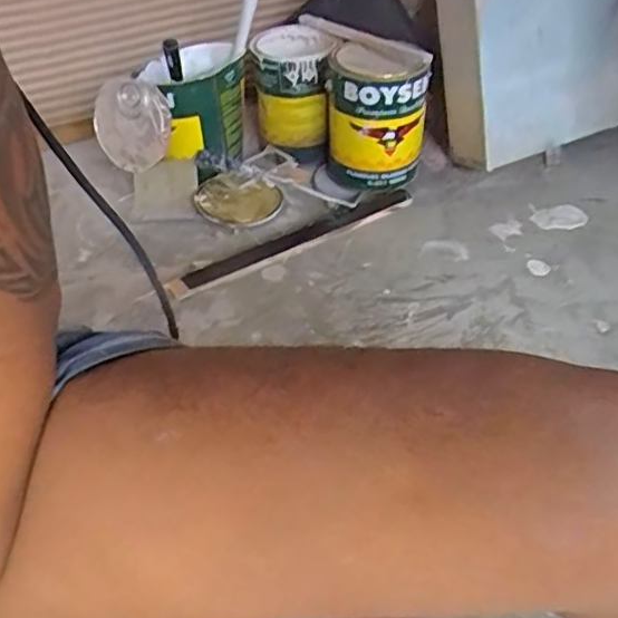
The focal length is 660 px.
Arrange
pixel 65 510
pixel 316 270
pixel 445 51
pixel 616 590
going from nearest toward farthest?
pixel 616 590
pixel 65 510
pixel 316 270
pixel 445 51

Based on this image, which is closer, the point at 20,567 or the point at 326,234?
the point at 20,567

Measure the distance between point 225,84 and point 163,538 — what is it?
3.376 feet

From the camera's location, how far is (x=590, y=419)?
9.50 inches

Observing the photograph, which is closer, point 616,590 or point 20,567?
point 616,590

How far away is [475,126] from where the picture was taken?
1.162 meters

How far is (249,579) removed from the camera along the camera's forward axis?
288 millimetres

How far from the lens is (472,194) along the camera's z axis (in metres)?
1.268

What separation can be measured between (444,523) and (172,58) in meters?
0.985

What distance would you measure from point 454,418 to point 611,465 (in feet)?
0.183

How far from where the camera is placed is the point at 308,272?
3.385 ft

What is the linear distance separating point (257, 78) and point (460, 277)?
55.1 centimetres

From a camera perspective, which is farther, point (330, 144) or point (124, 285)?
point (330, 144)

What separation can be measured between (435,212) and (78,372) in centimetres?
90.7

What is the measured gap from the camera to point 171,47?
1.040m

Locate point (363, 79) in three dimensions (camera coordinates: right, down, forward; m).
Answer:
(0.086, -0.366, 1.053)

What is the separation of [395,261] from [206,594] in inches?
32.27

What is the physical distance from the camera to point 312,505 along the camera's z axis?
263 mm

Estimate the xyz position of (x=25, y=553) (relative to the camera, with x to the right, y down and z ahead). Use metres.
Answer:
(-0.143, 0.123, 0.325)

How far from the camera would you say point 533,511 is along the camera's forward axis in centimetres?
23.2

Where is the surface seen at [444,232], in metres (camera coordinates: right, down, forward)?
(0.230, -0.130, 1.121)

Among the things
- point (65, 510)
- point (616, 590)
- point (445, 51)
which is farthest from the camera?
point (445, 51)

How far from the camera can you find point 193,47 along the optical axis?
4.059ft
